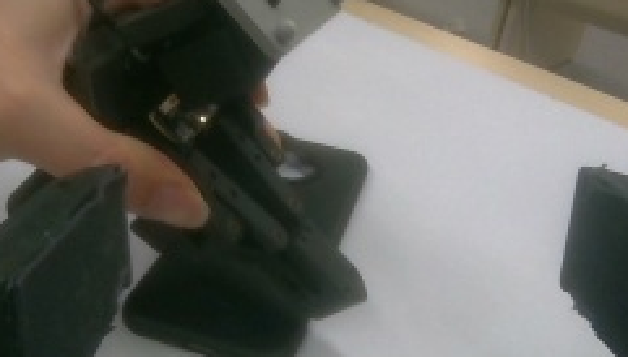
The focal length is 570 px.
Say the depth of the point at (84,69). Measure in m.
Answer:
Roughly 0.172 m.
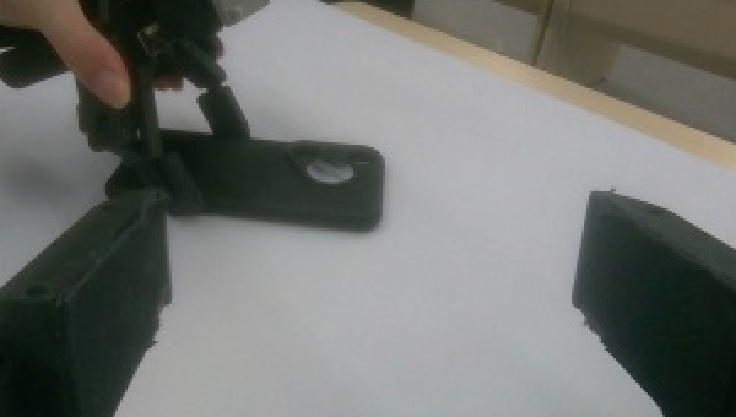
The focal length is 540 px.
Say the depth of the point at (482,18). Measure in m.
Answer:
Roughly 2.242 m.
